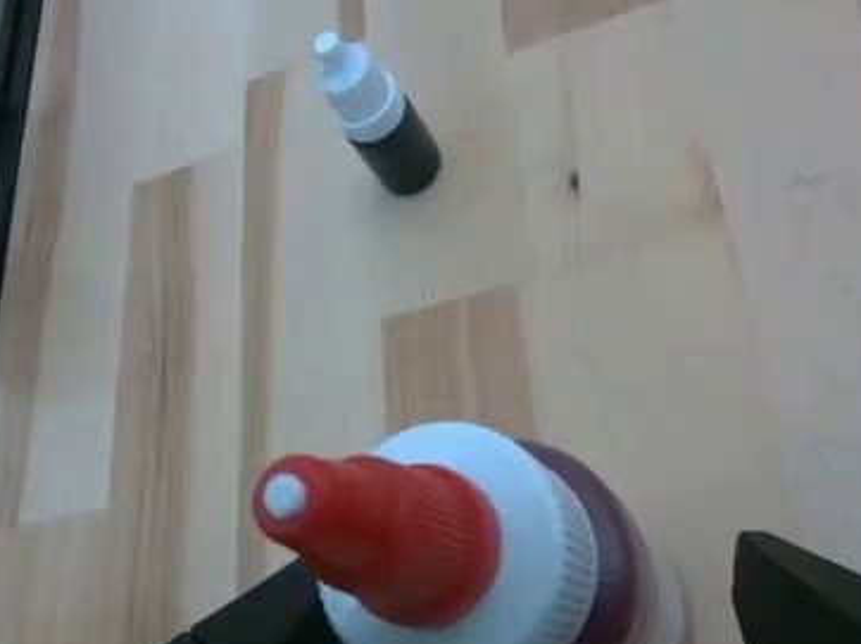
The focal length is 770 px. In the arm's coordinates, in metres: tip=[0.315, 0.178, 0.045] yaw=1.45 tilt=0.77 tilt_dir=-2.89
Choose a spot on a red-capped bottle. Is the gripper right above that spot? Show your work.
Red-capped bottle: pixel (474, 585)
Spot straight below the gripper: (553, 559)
Gap right in the image ≈ -0.001 m
Gap up in the image ≈ -0.008 m
Image right, in the arm's axes = (cos(yaw), sin(yaw)) = (cos(1.45), sin(1.45)) = (0.121, 0.993)
Image up, in the arm's axes = (-sin(yaw), cos(yaw)) = (-0.993, 0.121)
Move = gap right · image right + gap up · image up = -0.001 · (0.121, 0.993) + (-0.008) · (-0.993, 0.121) = (0.008, -0.002) m
New position = tip + move = (0.315, 0.178) + (0.008, -0.002) = (0.323, 0.176) m
Length of the move = √(0.008² + (-0.002)²) = 0.008 m
Lined up (within 0.02 m)? 0.008 < 0.02, so yes
